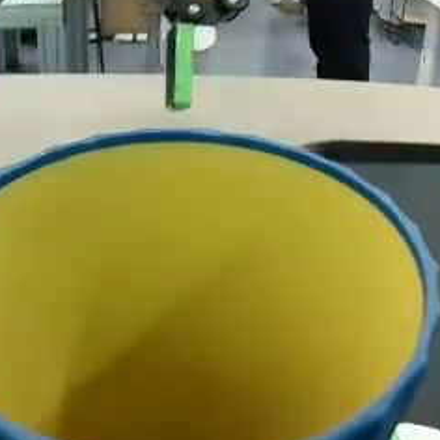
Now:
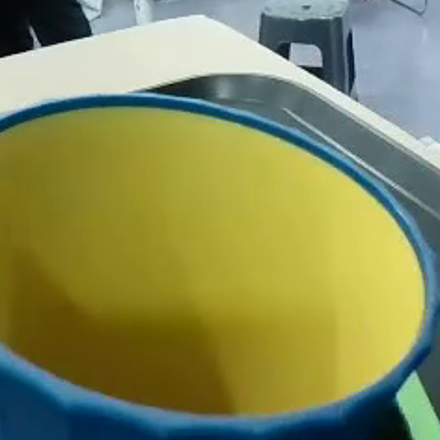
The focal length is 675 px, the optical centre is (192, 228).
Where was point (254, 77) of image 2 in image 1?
out of view
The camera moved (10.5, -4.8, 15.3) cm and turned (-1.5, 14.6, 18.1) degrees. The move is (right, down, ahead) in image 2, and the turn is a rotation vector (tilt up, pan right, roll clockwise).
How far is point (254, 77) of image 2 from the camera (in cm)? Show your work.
Match in image 1: out of view, so can't triangulate
Depth by eye ≈ 41.1 cm
